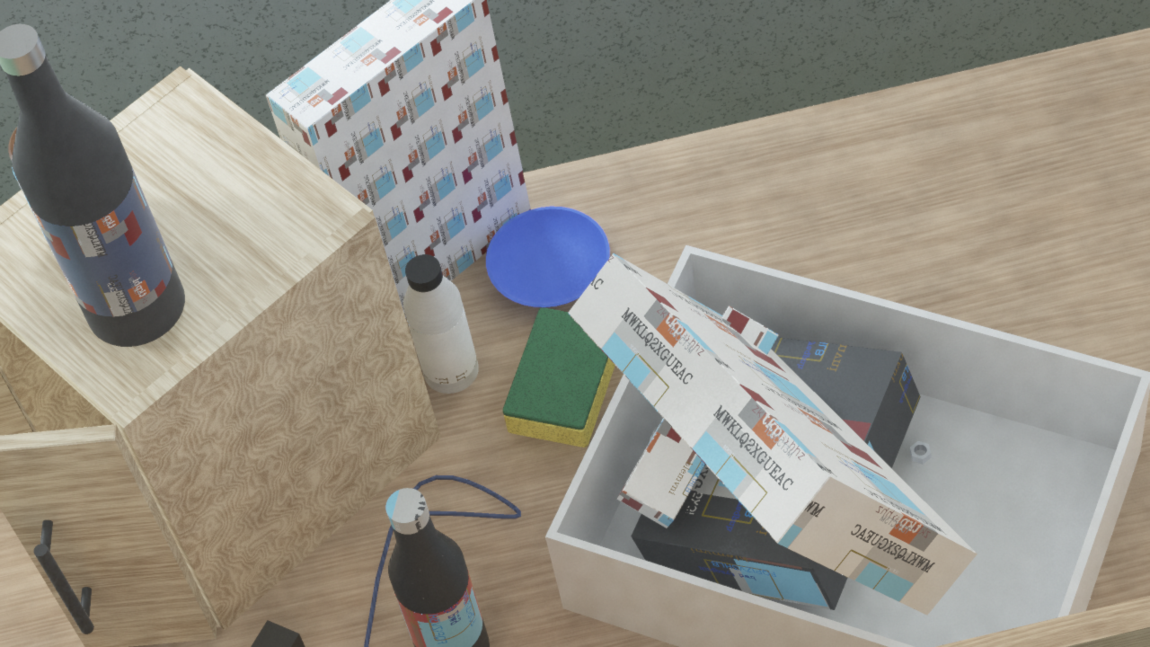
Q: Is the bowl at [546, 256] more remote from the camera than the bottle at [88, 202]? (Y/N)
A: Y
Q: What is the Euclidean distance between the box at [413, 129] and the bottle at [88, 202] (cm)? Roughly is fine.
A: 42
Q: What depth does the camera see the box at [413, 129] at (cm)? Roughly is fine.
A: 202
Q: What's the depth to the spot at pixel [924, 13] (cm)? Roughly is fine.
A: 255
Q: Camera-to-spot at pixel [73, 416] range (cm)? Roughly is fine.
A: 208
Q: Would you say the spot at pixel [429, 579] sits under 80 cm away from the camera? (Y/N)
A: N
